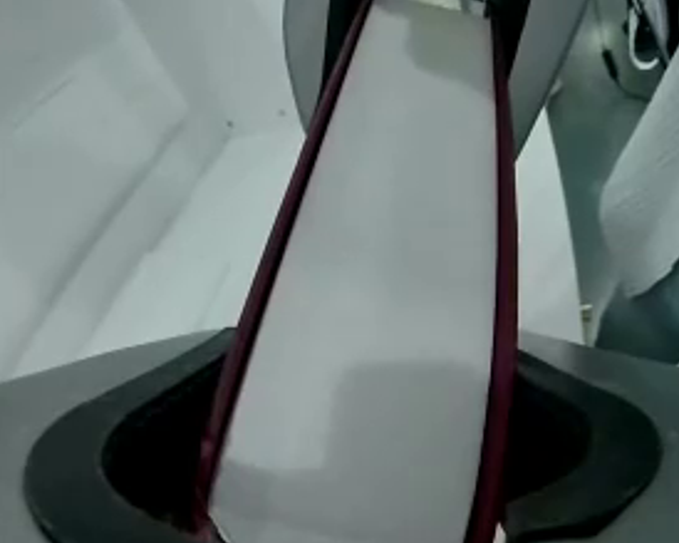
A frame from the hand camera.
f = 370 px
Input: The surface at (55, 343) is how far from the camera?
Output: 49.0 centimetres.
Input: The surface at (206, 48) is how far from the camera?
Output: 53.1 centimetres.
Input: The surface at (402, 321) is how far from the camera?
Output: 8.5 centimetres.
